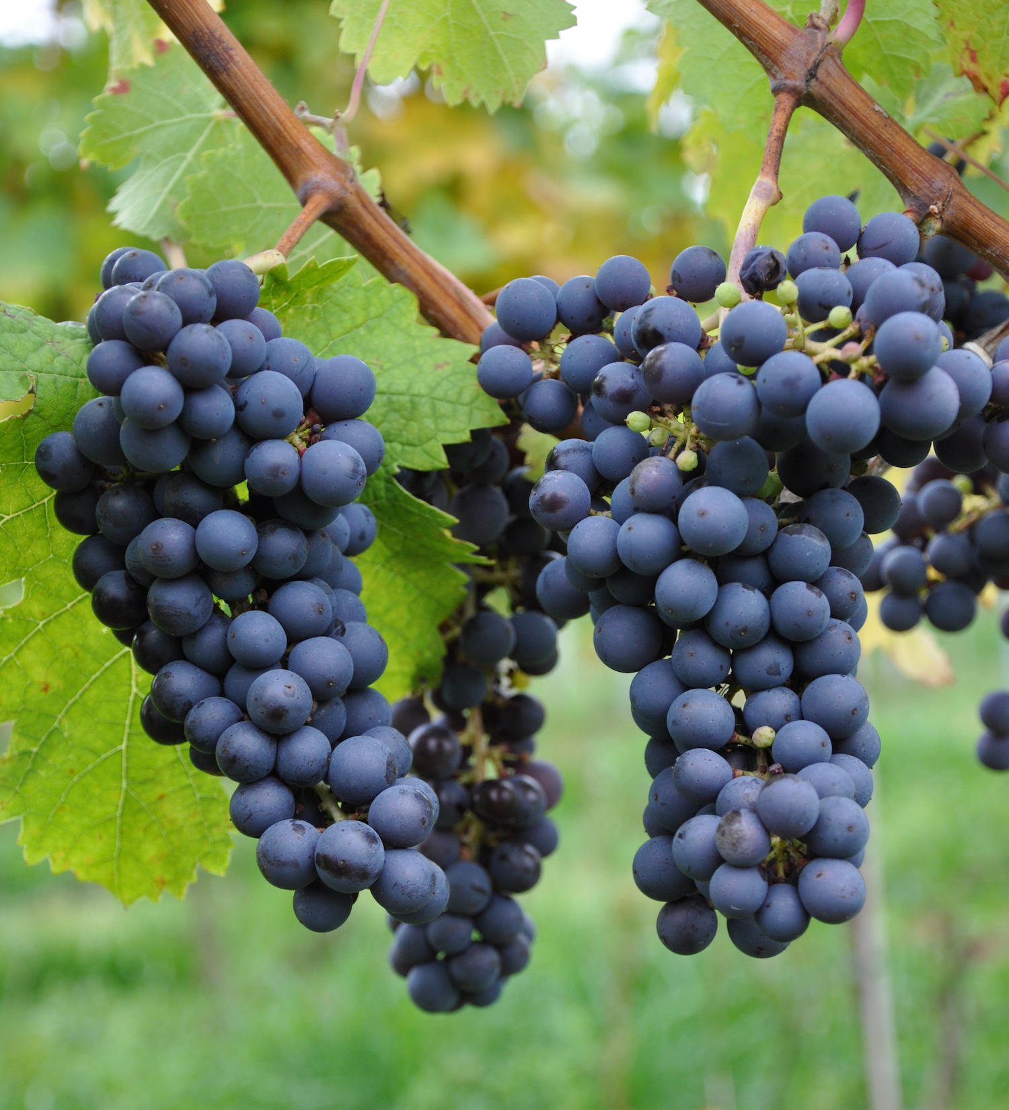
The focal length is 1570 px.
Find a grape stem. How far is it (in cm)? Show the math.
Location: (763, 186)
Edge pixels: (723, 318), (792, 89)
Apparent size = sqrt((792 - 723)^2 + (318 - 89)^2) = 239 px
Actual size: about 5.3 cm
Depth = focal length * actual size / apparent size = 1570 * 5.3 / 239 = 34.8 cm
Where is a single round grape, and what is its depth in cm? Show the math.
Location: (843, 417)
Edge pixels: (819, 449), (866, 386)
Apparent size = sqrt((866 - 819)^2 + (449 - 386)^2) = 79 px
Actual size: about 1.5 cm
Depth = focal length * actual size / apparent size = 1570 * 1.5 / 79 = 29.8 cm
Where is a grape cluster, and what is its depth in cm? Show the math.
Location: (756, 535)
Edge pixels: (745, 952), (767, 246)
Apparent size = sqrt((767 - 745)^2 + (952 - 246)^2) = 706 px
Actual size: about 14.6 cm
Depth = focal length * actual size / apparent size = 1570 * 14.6 / 706 = 32.5 cm
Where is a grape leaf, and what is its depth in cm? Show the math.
Location: (393, 355)
Edge pixels: (278, 268), (467, 433)
Apparent size = sqrt((467 - 278)^2 + (433 - 268)^2) = 251 px
Actual size: about 6.1 cm
Depth = focal length * actual size / apparent size = 1570 * 6.1 / 251 = 38.2 cm
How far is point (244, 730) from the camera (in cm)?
32.8
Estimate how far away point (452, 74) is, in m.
0.47
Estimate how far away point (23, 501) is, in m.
0.37
